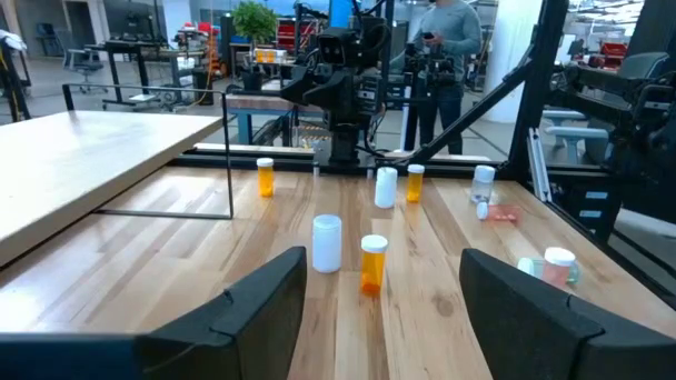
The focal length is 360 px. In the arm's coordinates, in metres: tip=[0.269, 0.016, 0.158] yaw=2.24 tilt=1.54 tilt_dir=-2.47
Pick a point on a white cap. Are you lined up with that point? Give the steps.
White cap: at (559, 257)
Spot straight below the gripper: below the image
Gap right in the image ≈ 0.194 m
Gap up in the image ≈ 0.215 m
Image right, in the arm's axes = (cos(yaw), sin(yaw)) = (cos(2.24), sin(2.24)) = (-0.620, 0.784)
Image up, in the arm's axes = (-sin(yaw), cos(yaw)) = (-0.784, -0.620)
Move = gap right × image right + gap up × image up = 0.194 × (-0.620, 0.784) + 0.215 × (-0.784, -0.620) = (-0.289, 0.019) m
New position = tip + move = (0.269, 0.016) + (-0.289, 0.019) = (-0.020, 0.035) m
Distance to move = √((-0.289)² + 0.019²) = 0.290 m
Lined up (within 0.02 m)? 0.290 ≥ 0.02, so no
